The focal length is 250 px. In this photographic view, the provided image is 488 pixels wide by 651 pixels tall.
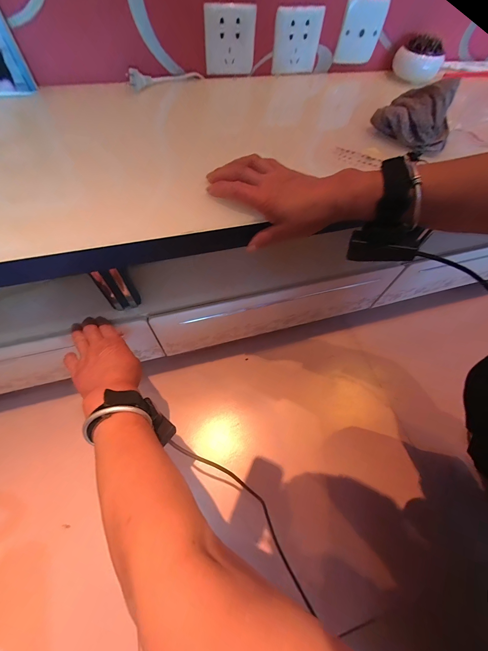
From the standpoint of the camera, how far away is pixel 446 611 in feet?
1.450

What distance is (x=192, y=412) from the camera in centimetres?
57.6

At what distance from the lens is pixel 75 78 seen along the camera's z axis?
0.440m

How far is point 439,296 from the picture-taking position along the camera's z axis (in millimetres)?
710

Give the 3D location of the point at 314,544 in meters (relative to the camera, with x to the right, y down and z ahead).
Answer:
(0.132, 0.409, 0.478)

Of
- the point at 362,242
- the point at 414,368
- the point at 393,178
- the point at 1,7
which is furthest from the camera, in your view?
the point at 414,368

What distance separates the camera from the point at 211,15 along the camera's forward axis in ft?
1.349

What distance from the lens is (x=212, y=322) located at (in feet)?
1.619

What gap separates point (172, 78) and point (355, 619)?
994 millimetres

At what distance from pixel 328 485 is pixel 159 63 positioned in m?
0.851

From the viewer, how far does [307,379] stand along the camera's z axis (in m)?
0.627

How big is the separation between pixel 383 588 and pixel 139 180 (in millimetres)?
945

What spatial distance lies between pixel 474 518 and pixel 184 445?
0.586 meters

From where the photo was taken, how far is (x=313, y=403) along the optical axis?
602 millimetres

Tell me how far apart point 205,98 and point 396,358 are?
72.7 centimetres

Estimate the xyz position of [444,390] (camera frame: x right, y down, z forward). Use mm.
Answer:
(480, 155, 611)

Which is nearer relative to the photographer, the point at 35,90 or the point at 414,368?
the point at 35,90

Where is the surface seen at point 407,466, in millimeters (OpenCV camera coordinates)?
(348, 300, 543)

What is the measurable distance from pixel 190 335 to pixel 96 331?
0.176m

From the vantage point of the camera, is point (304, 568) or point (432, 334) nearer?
point (304, 568)

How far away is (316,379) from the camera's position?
62.7cm

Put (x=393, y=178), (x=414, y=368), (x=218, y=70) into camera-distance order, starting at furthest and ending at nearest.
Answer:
1. (x=414, y=368)
2. (x=218, y=70)
3. (x=393, y=178)
